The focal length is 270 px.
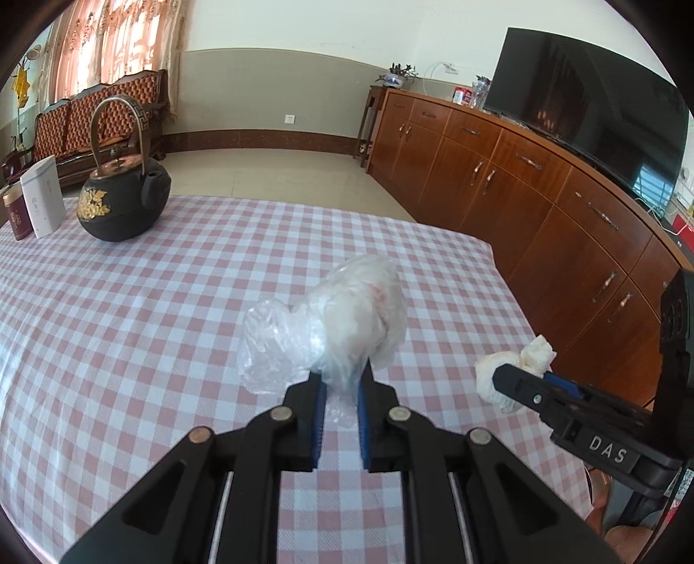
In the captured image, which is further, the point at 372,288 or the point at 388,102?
the point at 388,102

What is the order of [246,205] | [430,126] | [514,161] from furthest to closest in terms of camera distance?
[430,126], [514,161], [246,205]

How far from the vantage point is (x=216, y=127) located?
1837 millimetres

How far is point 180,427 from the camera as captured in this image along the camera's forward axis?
14.4 centimetres

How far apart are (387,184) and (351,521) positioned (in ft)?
6.358

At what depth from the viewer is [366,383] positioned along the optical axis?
0.307ft

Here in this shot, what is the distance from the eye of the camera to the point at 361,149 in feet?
7.192

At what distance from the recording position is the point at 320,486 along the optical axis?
0.455 ft

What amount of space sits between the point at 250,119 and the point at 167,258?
90.94 inches

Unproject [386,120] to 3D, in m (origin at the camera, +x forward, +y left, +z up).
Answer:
(1.658, -0.355, 1.313)

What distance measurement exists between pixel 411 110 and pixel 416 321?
170.1cm

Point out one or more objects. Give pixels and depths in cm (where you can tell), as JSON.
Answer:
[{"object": "black kettle", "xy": [124, 200], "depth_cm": 21.9}, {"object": "checked table", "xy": [130, 304], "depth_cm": 20.4}, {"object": "clear plastic bag", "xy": [330, 321]}]

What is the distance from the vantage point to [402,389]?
0.666 feet

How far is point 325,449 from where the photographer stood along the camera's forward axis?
0.159 m

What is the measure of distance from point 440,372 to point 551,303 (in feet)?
2.868

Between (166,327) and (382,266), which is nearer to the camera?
(382,266)

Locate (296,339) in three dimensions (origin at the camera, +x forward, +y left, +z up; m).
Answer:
(0.106, 0.017, -0.018)

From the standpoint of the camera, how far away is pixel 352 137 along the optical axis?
2273mm
